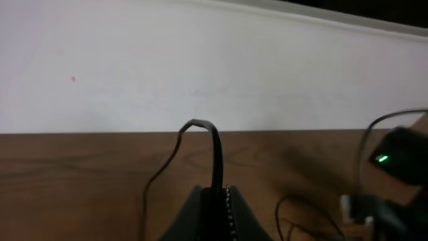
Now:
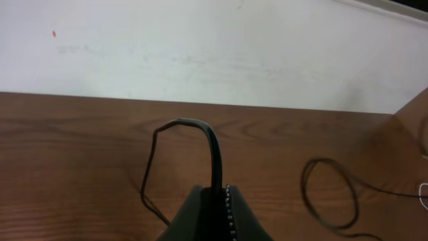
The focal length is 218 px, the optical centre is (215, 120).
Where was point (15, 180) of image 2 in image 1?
[34, 219]
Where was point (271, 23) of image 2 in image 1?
[273, 52]
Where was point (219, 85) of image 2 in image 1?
[226, 113]
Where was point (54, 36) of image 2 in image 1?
[73, 81]
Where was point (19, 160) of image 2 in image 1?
[38, 199]
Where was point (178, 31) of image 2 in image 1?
[185, 67]
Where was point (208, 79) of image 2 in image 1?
[216, 108]
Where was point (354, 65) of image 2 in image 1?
[359, 84]
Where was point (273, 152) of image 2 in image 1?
[286, 177]
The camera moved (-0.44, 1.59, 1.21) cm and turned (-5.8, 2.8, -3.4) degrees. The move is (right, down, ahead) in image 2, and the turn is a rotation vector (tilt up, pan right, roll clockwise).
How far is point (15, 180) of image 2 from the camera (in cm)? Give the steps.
Same point in image 1: (34, 219)
Lens distortion: small
With the camera's turn undone = (34, 219) rotated by (5.8, -2.8, 3.4) degrees = (18, 186)
Disparity in y = 186 - 180 = 6 px, too small to triangulate
Estimated depth ≈ 39.5 cm
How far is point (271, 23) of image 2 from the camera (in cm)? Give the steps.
Same point in image 1: (273, 52)
Lens distortion: small
With the camera's turn undone = (273, 52) rotated by (5.8, -2.8, 3.4) degrees = (268, 31)
Disparity in y = 31 - 23 = 8 px, too small to triangulate
Estimated depth ≈ 51.5 cm
